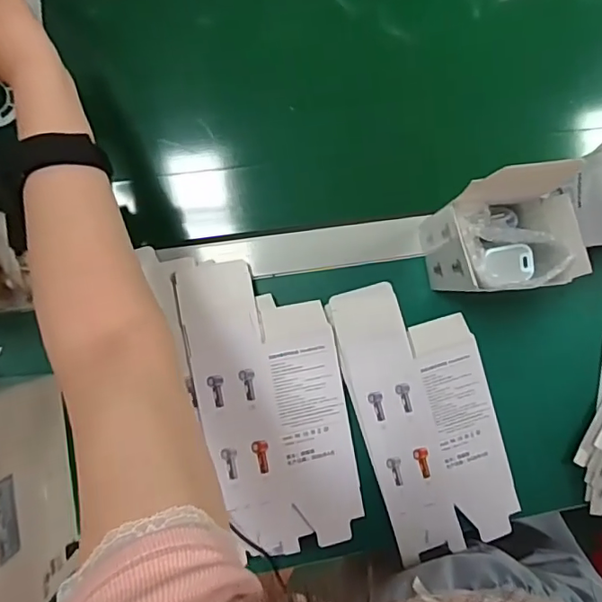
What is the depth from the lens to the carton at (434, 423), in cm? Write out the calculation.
Edge pixels: (383, 281), (463, 549)
Physical size across the line of sight ~ 29.5 cm
Apparent size = sqrt((463 - 383)**2 + (549 - 281)**2) = 280 px
Focal length ~ 530 px
Depth = focal length * physical size / apparent size = 530 * 29.5 / 280 = 55.8 cm
